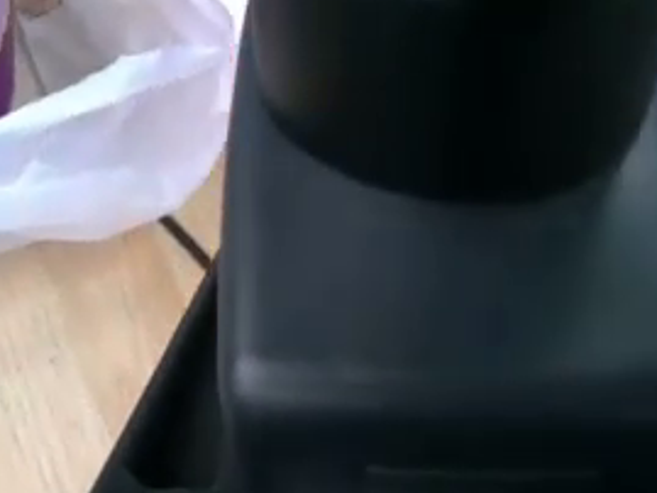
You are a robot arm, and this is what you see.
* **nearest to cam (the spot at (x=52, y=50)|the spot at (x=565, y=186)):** the spot at (x=565, y=186)
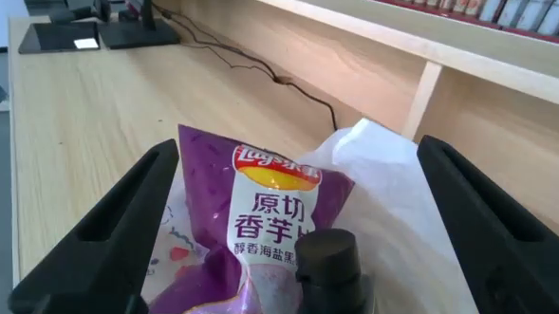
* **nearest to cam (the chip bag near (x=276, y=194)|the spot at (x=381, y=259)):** the chip bag near (x=276, y=194)
